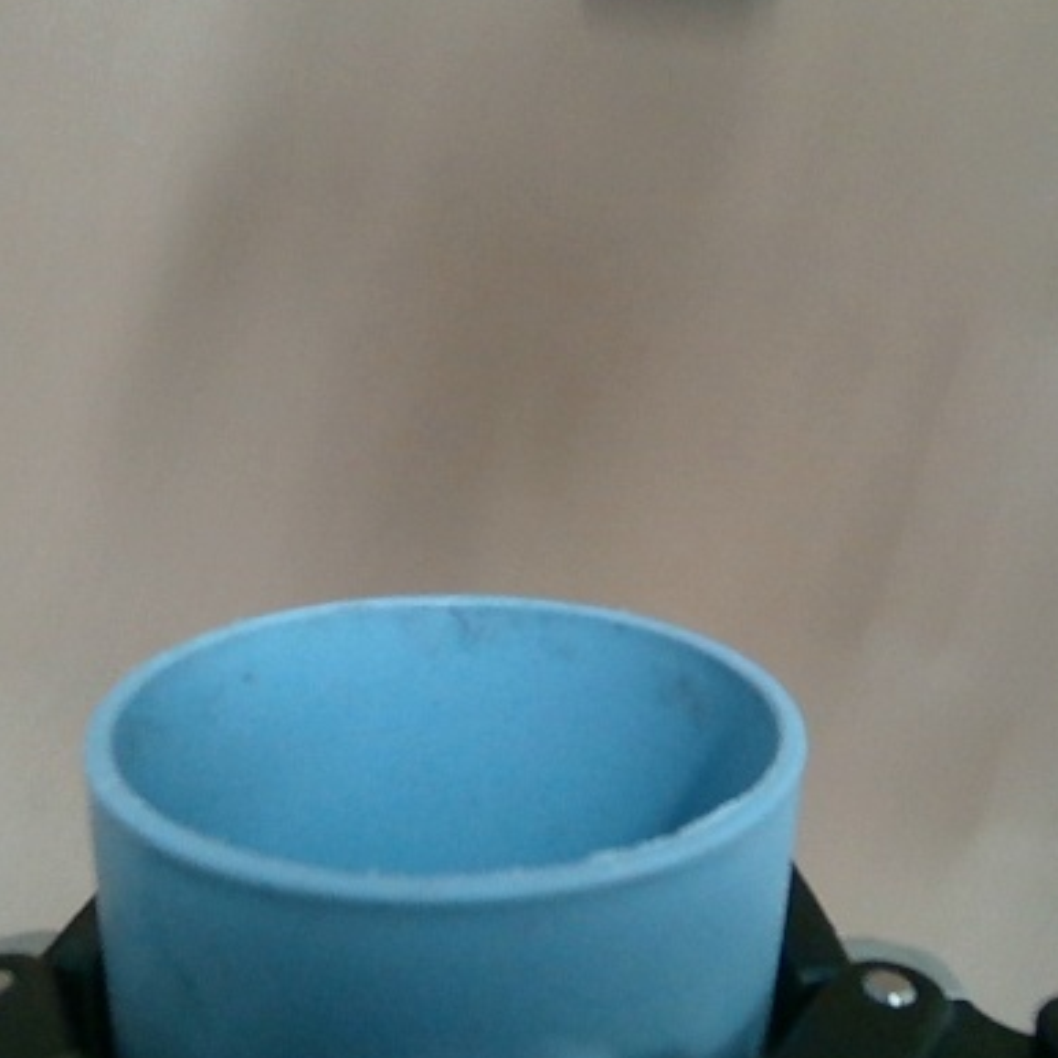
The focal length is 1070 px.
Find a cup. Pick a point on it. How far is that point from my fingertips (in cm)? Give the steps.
Where the fingertips would meet: pixel (465, 898), depth ≈ 16.4 cm
Cup: pixel (448, 853), depth ≈ 15.6 cm
Ahead = object depth − fingertip depth = 15.6 − 16.4 = -0.8 cm
Right of the fingertips ≈ -0.2 cm
Down from the fingertips ≈ -1.0 cm
Total distance = √(ahead² + right² + down²) = √((-0.8)² + (-0.2)² + (-1.0)²) = 1.3 cm
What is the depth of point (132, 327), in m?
0.461
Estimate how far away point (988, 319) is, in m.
0.556
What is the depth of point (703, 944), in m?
0.101
